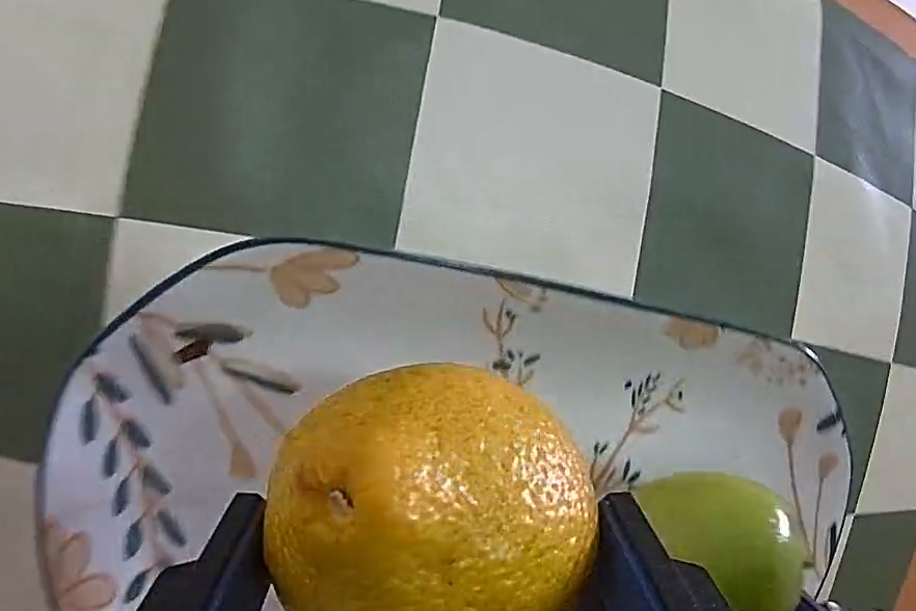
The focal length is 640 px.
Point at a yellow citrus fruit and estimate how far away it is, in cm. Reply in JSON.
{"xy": [432, 504], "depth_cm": 9.3}
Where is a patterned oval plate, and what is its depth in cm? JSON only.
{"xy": [155, 439], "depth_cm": 15.8}
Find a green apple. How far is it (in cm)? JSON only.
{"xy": [726, 523], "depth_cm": 13.5}
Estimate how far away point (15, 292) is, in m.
0.15
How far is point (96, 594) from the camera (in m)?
0.15
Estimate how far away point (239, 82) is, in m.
0.16
